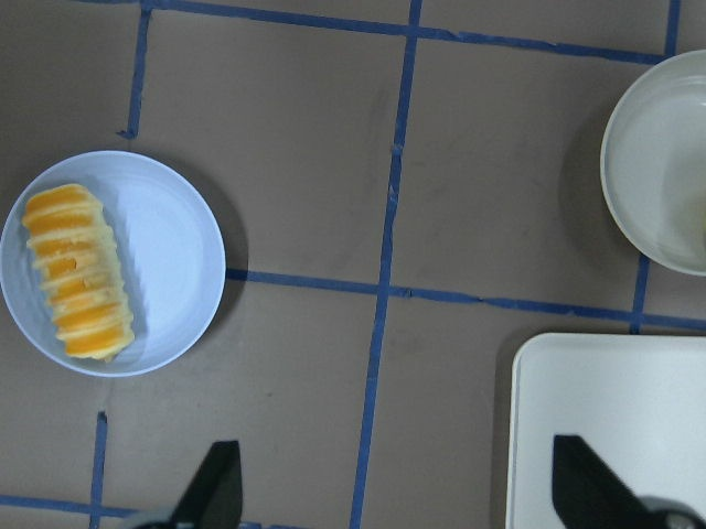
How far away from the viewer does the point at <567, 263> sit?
475 mm.
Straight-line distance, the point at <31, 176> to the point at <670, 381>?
625 mm.
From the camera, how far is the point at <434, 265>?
475 mm.
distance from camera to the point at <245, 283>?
477 mm.
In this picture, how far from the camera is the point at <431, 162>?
472 mm.
